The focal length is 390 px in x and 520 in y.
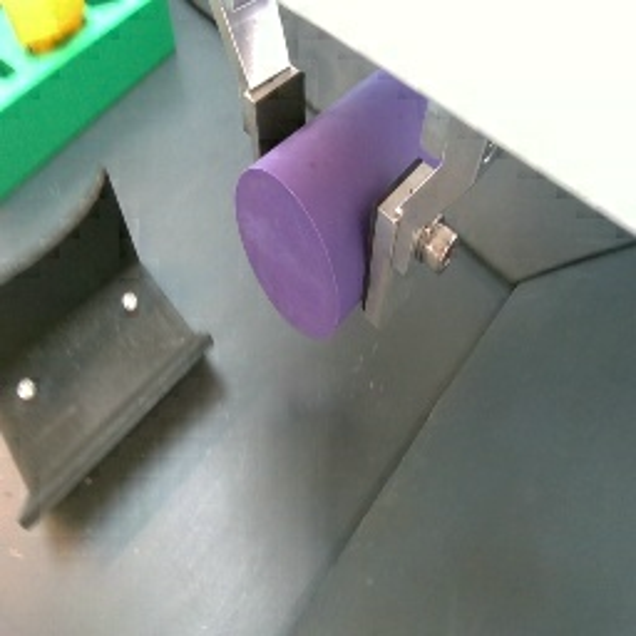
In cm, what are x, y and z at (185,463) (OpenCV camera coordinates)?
(-8.0, 7.0, 24.6)

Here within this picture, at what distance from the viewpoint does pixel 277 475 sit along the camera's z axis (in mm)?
246

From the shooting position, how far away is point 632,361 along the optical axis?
0.205m

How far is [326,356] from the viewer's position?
28.3 centimetres

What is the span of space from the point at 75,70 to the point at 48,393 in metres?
0.228

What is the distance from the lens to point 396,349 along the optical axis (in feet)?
0.946

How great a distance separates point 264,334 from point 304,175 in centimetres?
18.3

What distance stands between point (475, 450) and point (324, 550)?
0.323ft

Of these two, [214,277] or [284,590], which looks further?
[214,277]

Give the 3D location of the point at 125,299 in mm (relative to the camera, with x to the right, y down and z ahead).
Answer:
(-134, -10, 278)

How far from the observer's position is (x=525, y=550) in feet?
0.558

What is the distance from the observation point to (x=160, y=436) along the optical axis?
25.3 cm

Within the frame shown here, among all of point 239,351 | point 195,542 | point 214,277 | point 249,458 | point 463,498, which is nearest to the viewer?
point 463,498

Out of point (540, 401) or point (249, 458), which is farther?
point (249, 458)

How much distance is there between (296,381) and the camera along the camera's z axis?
0.899 ft

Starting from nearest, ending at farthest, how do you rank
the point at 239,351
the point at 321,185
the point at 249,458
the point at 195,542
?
1. the point at 321,185
2. the point at 195,542
3. the point at 249,458
4. the point at 239,351

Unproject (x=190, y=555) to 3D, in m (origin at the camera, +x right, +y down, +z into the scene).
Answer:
(-0.070, 0.104, 0.225)

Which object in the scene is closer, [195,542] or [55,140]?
[195,542]

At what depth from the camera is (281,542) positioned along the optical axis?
0.230 m

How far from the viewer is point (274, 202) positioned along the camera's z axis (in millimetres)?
118

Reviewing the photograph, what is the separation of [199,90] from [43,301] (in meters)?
0.236

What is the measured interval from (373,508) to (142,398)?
0.144 meters

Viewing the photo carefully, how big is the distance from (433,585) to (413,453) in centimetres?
6.9
